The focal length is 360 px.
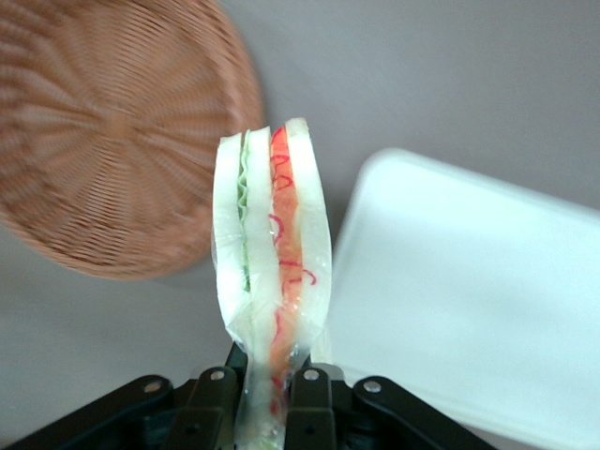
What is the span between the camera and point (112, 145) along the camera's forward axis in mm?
365

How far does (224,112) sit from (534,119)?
29.4 centimetres

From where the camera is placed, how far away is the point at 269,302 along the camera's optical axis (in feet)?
0.462

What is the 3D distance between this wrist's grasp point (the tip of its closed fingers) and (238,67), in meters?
0.229

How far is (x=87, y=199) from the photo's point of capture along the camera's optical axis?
382 millimetres

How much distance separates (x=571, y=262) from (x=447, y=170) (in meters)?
0.162

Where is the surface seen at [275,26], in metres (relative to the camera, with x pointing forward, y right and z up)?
(0.337, -0.026, 0.189)

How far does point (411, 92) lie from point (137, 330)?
40.1 cm

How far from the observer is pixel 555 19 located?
320mm

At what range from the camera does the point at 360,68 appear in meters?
0.342

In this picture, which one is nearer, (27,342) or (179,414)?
(179,414)

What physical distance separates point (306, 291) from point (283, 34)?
0.285 meters

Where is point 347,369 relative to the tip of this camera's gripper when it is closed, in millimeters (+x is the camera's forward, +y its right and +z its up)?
(257, 64, -110)

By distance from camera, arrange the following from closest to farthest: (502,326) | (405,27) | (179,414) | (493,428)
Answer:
(179,414)
(405,27)
(502,326)
(493,428)

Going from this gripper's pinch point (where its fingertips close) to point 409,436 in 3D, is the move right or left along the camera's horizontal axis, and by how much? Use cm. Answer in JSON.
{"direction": "right", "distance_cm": 3.9}

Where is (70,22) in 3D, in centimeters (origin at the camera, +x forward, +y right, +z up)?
(33.7, -21.6, 19.3)

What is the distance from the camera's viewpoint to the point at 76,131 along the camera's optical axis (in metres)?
0.365

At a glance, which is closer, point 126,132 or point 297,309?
point 297,309

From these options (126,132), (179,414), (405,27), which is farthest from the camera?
(126,132)

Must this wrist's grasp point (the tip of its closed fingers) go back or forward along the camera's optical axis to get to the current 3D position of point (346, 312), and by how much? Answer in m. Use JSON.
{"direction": "forward", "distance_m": 0.240}

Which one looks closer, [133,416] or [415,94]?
[133,416]

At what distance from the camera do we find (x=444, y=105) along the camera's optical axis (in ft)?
1.129

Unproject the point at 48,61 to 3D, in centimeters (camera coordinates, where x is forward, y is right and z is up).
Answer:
(34.9, -24.5, 16.3)

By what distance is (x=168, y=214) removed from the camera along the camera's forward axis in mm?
379

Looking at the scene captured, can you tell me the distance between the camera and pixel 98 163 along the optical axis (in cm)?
37.1

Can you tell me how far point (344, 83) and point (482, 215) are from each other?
18.9cm

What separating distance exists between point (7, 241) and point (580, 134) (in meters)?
0.614
